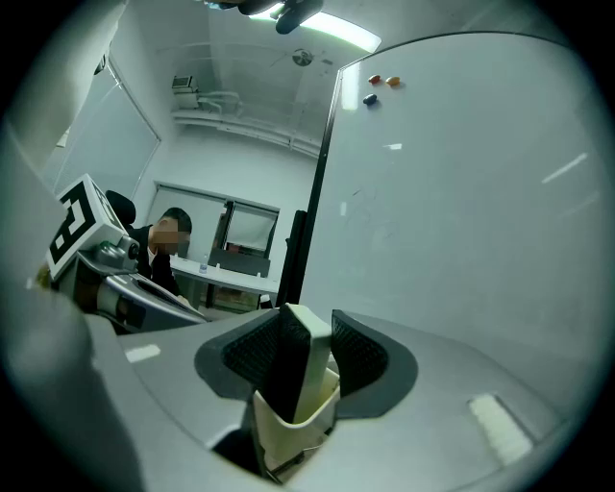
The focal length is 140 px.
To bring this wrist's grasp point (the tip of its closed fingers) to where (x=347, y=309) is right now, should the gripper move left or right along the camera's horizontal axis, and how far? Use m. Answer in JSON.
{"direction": "right", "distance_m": 0.053}

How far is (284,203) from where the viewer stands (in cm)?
213.5

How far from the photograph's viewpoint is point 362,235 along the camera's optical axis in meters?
0.165

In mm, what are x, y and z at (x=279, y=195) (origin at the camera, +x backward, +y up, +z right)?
(-2116, 681, -424)

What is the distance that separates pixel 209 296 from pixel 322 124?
11.162 feet

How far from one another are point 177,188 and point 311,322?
2.770m

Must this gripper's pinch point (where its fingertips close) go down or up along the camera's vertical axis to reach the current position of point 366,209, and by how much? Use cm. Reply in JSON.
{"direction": "up", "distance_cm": 9.1}

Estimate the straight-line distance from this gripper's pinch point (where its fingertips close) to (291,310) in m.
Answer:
0.013

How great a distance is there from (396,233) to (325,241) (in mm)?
95

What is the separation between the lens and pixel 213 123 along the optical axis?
163.3 cm

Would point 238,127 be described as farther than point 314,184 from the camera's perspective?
Yes

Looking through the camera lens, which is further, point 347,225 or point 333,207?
point 333,207

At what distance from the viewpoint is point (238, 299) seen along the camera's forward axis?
2.228m

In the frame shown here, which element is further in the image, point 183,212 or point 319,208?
point 183,212

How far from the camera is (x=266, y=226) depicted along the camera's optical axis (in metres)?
2.254

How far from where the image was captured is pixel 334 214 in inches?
7.99

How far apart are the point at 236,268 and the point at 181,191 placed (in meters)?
1.549

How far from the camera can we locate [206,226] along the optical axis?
1.899 m

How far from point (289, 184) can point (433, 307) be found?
228.9 cm

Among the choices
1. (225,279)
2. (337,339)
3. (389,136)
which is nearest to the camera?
(337,339)

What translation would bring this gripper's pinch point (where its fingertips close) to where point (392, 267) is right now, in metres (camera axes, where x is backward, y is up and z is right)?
(-0.026, 0.026, 0.093)

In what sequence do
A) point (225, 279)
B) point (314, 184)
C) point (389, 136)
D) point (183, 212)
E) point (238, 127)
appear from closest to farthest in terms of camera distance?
point (389, 136), point (314, 184), point (183, 212), point (225, 279), point (238, 127)

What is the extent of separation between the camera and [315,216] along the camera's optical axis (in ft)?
0.752

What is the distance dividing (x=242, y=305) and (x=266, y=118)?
3.195 metres

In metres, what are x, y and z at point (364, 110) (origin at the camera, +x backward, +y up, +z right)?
(-0.208, 0.247, 0.109)

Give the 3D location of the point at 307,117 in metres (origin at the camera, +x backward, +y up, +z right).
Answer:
(-1.998, 2.059, -0.002)

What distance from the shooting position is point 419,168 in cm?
13.1
